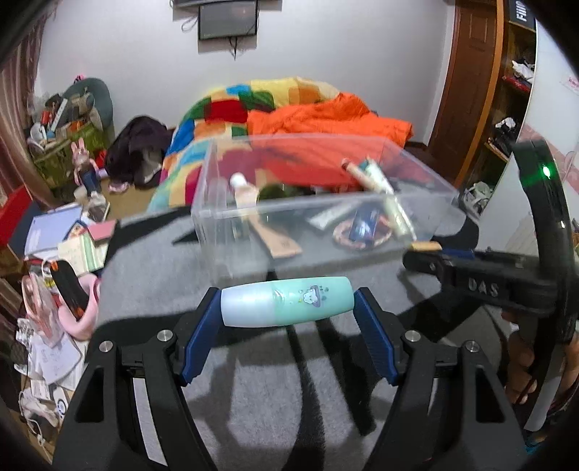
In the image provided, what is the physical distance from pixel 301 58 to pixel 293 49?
99 millimetres

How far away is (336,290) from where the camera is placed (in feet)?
0.375

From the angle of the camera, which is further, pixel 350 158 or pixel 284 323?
pixel 350 158

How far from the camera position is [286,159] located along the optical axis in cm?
28.6

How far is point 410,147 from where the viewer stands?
2.117 meters

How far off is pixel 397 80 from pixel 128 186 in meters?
2.213

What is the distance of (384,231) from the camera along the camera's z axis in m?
0.195

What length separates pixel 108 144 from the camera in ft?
3.949

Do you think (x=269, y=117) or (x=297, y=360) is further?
(x=269, y=117)

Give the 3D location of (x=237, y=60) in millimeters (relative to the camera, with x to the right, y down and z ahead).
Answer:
(-376, -1243, 1208)

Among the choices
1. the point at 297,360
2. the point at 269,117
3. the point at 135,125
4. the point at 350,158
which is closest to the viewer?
the point at 297,360

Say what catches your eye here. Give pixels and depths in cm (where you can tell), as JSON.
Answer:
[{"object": "block", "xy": [427, 246], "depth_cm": 17.7}, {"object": "grey blanket", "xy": [290, 399], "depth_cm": 11.5}, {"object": "mint-green bottle", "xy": [286, 303], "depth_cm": 10.8}, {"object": "clear bin", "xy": [326, 203]}]

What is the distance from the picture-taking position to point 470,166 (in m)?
1.064

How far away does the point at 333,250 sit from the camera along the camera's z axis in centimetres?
19.6

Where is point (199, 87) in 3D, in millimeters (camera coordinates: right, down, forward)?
(-660, -1073, 1276)

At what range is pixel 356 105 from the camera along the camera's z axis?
0.636m

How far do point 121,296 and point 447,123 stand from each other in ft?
8.591

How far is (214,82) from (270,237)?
5.460 feet
